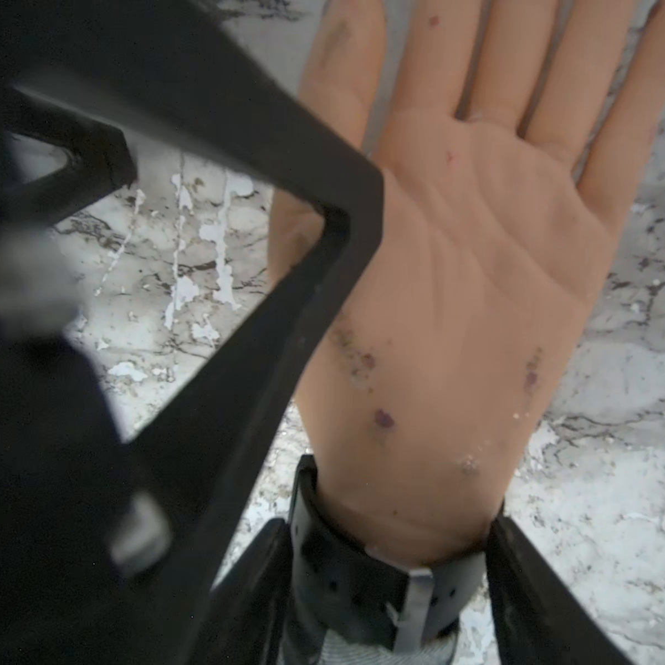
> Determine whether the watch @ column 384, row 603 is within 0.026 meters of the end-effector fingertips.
Yes.
